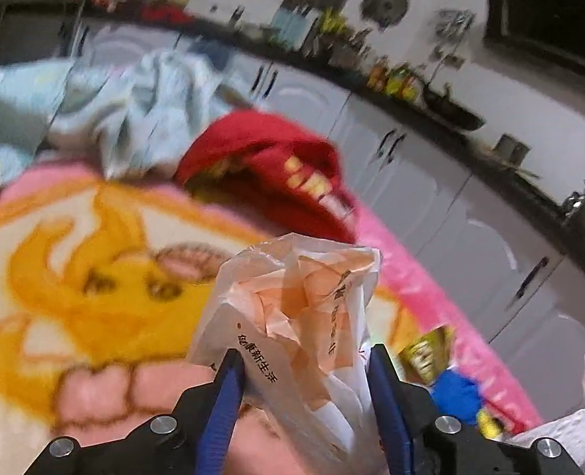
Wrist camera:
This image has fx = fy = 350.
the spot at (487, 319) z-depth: 0.846 metres
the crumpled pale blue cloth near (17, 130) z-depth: 0.298 metres
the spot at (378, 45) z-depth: 1.974 metres
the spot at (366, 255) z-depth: 0.110 metres
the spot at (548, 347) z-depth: 0.666 metres
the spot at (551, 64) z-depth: 1.096 metres
